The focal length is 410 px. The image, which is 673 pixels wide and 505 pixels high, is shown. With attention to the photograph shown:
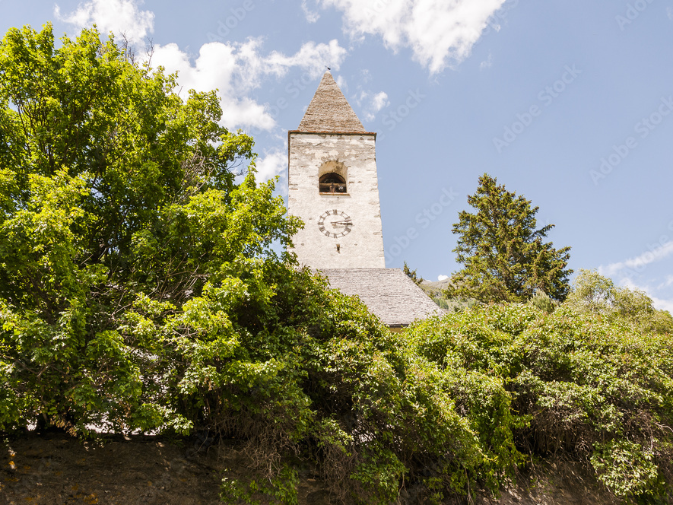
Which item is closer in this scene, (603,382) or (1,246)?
(1,246)

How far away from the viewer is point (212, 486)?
24.6ft

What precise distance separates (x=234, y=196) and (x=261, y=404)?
12.4 feet

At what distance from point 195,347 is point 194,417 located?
8.29ft

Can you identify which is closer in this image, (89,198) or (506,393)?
(89,198)

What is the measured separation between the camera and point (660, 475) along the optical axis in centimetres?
892

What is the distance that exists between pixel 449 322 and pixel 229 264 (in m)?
5.77

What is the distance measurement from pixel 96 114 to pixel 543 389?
10137mm

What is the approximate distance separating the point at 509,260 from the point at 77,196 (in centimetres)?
2779

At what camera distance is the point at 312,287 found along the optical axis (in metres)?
8.52

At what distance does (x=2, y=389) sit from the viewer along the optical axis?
16.2ft

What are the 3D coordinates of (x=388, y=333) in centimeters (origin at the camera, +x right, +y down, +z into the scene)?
(105, 165, 844)

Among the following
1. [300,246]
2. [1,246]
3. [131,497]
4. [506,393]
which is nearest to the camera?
[1,246]

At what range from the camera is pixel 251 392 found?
6938mm

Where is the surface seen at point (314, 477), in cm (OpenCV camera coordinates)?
(-44, 445, 817)

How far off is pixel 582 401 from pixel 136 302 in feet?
27.8

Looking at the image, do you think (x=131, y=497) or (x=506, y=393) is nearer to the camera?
(x=131, y=497)

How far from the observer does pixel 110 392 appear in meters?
5.43

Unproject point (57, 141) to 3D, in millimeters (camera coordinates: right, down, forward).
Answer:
(-4736, -1891, 6921)

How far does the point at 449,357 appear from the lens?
358 inches

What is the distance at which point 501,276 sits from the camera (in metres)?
28.1

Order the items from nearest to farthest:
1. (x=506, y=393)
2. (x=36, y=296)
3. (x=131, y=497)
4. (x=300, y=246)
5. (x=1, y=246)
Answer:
1. (x=1, y=246)
2. (x=36, y=296)
3. (x=131, y=497)
4. (x=506, y=393)
5. (x=300, y=246)

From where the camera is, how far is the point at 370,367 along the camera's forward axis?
7.29 m
